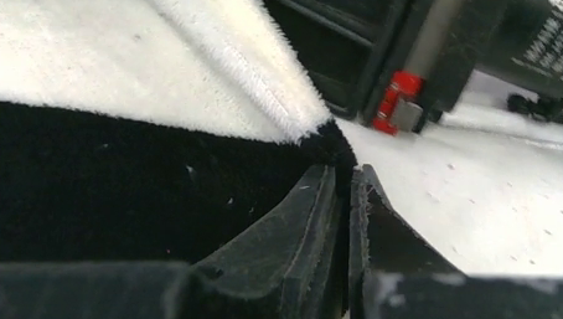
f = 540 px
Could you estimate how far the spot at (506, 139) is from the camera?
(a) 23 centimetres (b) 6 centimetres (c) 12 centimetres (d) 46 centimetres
(a) 23 centimetres
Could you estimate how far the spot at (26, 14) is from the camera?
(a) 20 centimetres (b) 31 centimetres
(a) 20 centimetres
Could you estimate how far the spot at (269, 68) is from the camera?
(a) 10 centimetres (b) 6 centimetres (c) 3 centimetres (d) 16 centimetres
(d) 16 centimetres
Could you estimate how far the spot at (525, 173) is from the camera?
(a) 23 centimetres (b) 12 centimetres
(a) 23 centimetres
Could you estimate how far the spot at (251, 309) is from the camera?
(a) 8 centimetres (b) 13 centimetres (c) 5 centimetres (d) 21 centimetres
(c) 5 centimetres
